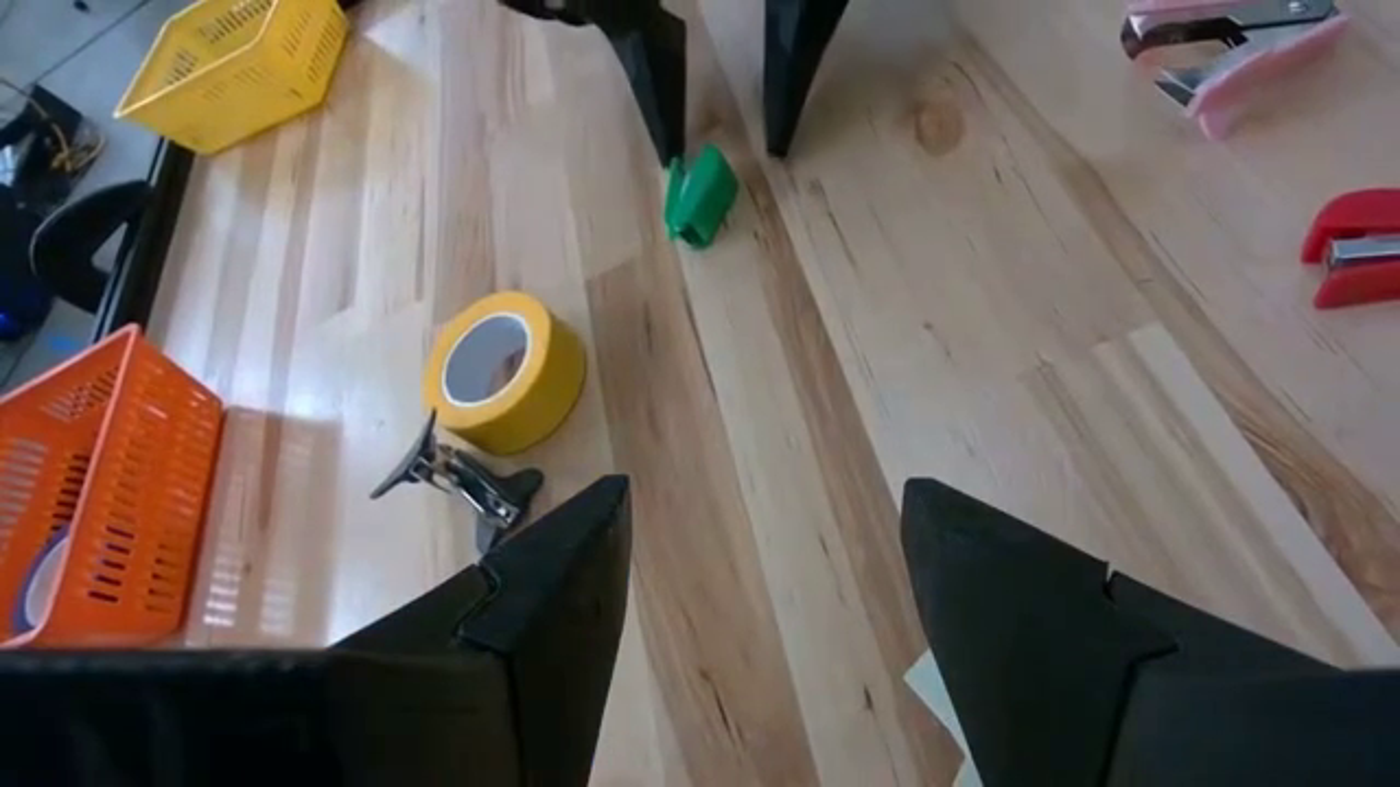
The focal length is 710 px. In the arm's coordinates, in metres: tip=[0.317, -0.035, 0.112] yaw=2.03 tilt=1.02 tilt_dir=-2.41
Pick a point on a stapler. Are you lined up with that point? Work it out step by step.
Stapler: at (1276, 33)
Going straight down, the gripper lands at: (907, 679)
Error right in the picture ≈ 0.143 m
Error up in the picture ≈ 0.163 m
Picture right, in the arm's axes = (cos(yaw), sin(yaw)) = (cos(2.03), sin(2.03)) = (-0.443, 0.896)
Picture up, in the arm's axes = (-sin(yaw), cos(yaw)) = (-0.896, -0.443)
Move = error right * picture right + error up * picture up = 0.143 * (-0.443, 0.896) + 0.163 * (-0.896, -0.443) = (-0.209, 0.056) m
New position = tip + move = (0.317, -0.035) + (-0.209, 0.056) = (0.108, 0.021) m
Length of the move = sqrt((-0.209)^2 + 0.056^2) = 0.216 m
Lined up (within 0.02 m)? 0.216 >= 0.02, so no
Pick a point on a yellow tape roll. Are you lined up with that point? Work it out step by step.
Yellow tape roll: at (504, 374)
Going straight down, the gripper lands at: (907, 679)
Error right in the picture ≈ -0.129 m
Error up in the picture ≈ 0.118 m
Picture right, in the arm's axes = (cos(yaw), sin(yaw)) = (cos(2.03), sin(2.03)) = (-0.443, 0.896)
Picture up, in the arm's axes = (-sin(yaw), cos(yaw)) = (-0.896, -0.443)
Move = error right * picture right + error up * picture up = -0.129 * (-0.443, 0.896) + 0.118 * (-0.896, -0.443) = (-0.049, -0.168) m
New position = tip + move = (0.317, -0.035) + (-0.049, -0.168) = (0.268, -0.203) m
Length of the move = sqrt((-0.049)^2 + (-0.168)^2) = 0.175 m
Lined up (within 0.02 m)? 0.175 >= 0.02, so no
